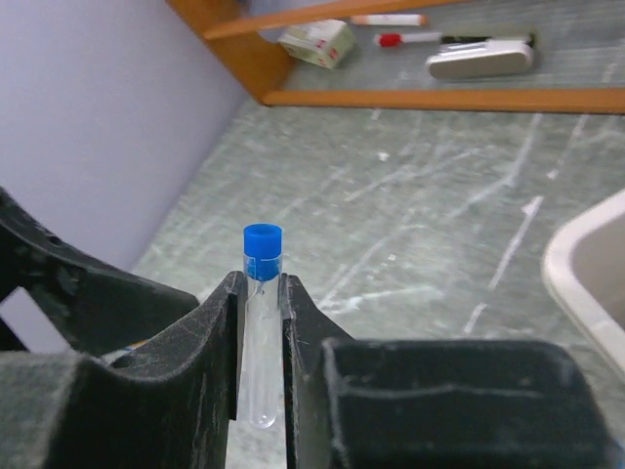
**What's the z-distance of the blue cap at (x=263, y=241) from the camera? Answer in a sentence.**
The blue cap at (x=263, y=241) has a depth from the camera of 13.7 cm.

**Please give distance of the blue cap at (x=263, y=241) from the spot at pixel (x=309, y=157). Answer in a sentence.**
A string stretched from the blue cap at (x=263, y=241) to the spot at pixel (x=309, y=157) would measure 45.9 cm.

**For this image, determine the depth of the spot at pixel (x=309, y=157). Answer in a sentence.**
From where the picture was taken, the spot at pixel (x=309, y=157) is about 58.4 cm away.

